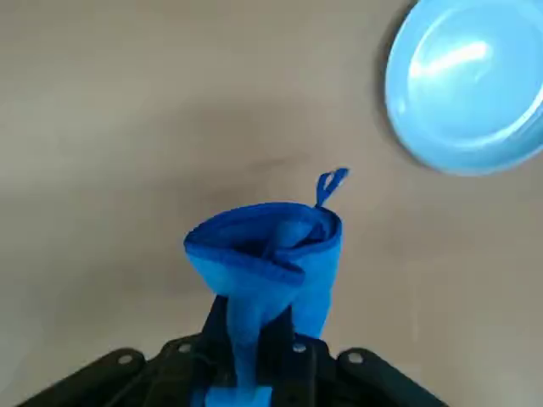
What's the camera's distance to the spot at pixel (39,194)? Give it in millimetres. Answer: Its depth is about 412 mm.
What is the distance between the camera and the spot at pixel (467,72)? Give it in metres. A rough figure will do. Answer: Depth: 0.34 m.
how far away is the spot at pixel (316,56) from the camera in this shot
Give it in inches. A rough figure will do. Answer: About 14 in from the camera.
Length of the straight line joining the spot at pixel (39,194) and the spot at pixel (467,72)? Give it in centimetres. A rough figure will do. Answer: Around 52 cm.
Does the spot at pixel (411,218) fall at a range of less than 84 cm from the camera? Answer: Yes.
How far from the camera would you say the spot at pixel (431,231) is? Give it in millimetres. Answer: 400 mm, roughly.
